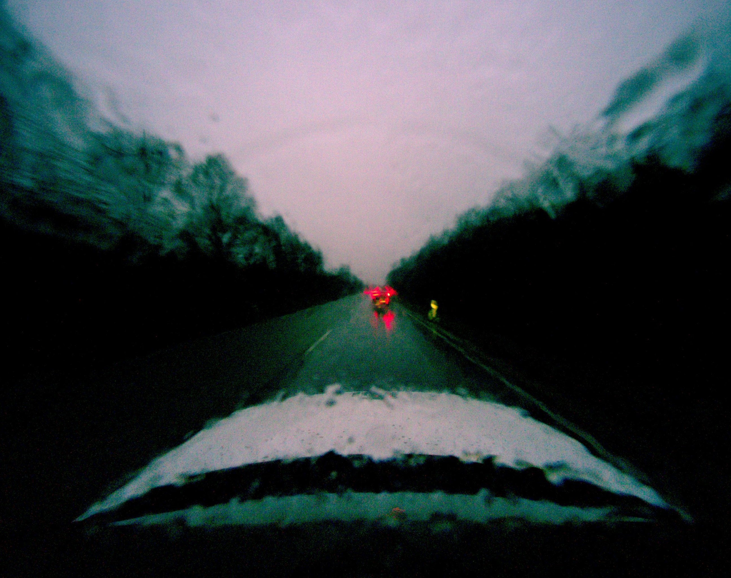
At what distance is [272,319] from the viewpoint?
14.7 metres

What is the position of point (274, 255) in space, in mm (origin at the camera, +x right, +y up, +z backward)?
(-10845, 3603, -30990)

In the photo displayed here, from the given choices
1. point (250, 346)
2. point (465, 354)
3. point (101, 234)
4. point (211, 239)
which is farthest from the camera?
point (211, 239)

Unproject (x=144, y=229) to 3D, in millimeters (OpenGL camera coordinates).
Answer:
(-13037, 3328, -15786)

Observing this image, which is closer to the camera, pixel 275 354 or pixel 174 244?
pixel 275 354

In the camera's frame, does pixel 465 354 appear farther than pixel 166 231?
No

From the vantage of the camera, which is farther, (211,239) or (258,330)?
(211,239)

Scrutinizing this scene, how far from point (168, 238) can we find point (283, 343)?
12.1 metres

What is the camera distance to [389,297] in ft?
77.5

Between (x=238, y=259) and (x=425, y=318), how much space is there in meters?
15.4

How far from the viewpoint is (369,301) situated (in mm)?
23498

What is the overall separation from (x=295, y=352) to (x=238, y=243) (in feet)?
62.4

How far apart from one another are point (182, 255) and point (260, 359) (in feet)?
39.4

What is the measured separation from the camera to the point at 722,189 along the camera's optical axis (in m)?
9.36

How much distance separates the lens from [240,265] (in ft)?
71.4

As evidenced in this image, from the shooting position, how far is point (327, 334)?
30.8 ft

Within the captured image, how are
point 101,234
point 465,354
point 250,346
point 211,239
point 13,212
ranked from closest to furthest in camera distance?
point 465,354
point 250,346
point 13,212
point 101,234
point 211,239

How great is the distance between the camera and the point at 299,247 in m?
40.4

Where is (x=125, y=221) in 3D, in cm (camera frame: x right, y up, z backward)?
(-1474, 391, -1643)

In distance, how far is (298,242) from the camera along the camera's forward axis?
40.3 meters

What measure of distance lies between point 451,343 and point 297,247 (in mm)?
35901

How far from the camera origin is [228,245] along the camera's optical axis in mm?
23705

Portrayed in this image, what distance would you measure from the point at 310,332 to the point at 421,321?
206 inches
